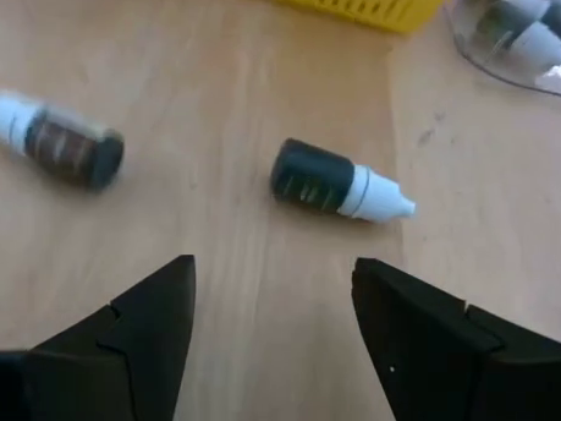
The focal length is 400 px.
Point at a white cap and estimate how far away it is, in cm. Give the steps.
Pixel: (377, 202)
Edge pixels: (373, 220), (388, 179)
Size in the image = √((388 − 373)² + (220 − 179)²) = 44 px
Actual size ≈ 1.5 cm
Depth = focal length × actual size ÷ size in the image = 400 × 1.5 ÷ 44 = 13.6 cm
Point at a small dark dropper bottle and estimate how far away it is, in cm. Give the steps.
Pixel: (76, 149)
Edge pixels: (36, 160), (56, 109)
Size in the image = √((56 − 36)² + (160 − 109)²) = 55 px
Actual size ≈ 1.7 cm
Depth = focal length × actual size ÷ size in the image = 400 × 1.7 ÷ 55 = 12.4 cm
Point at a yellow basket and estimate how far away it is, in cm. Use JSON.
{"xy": [388, 4], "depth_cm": 20.1}
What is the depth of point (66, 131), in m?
0.116
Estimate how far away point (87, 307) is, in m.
0.105
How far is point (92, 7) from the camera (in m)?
0.180
